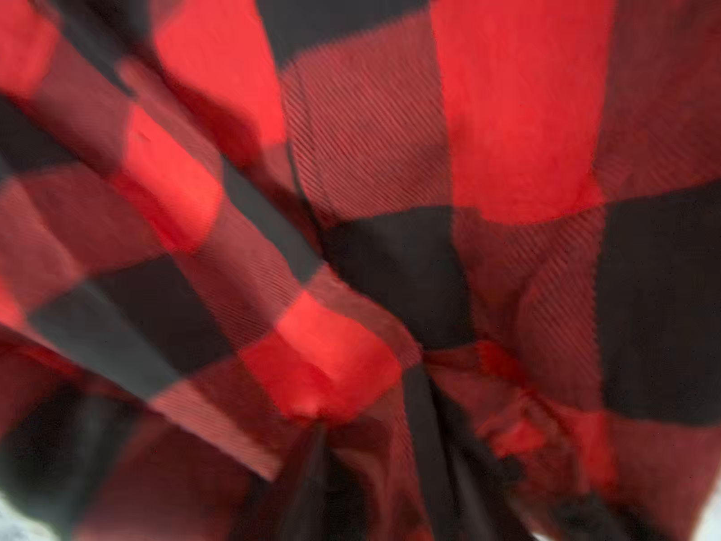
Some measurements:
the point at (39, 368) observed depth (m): 0.104
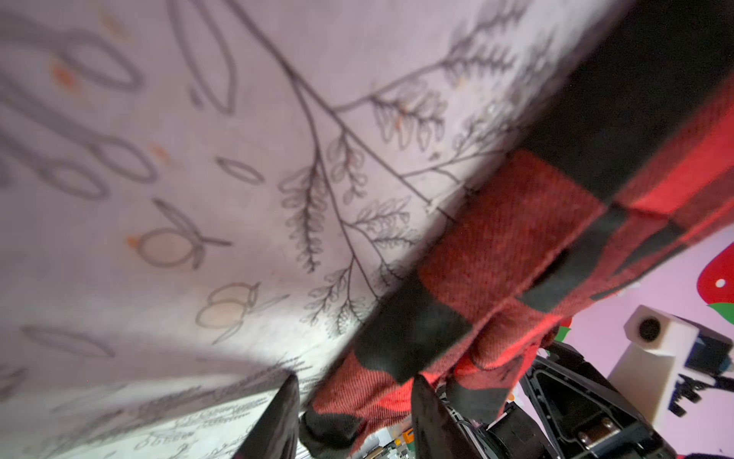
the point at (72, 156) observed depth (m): 0.027
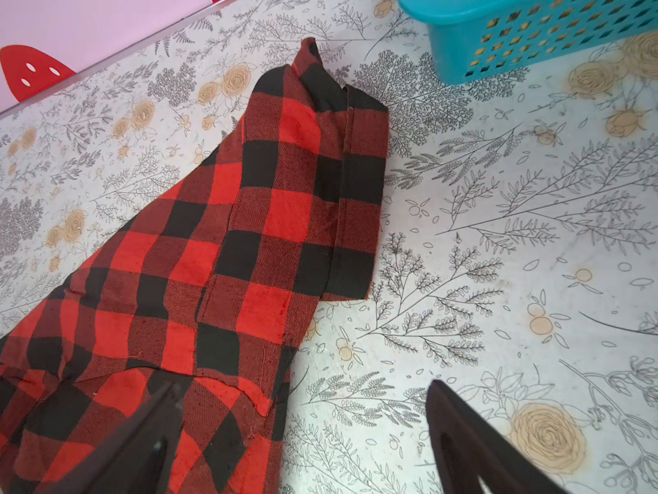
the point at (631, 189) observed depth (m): 0.207
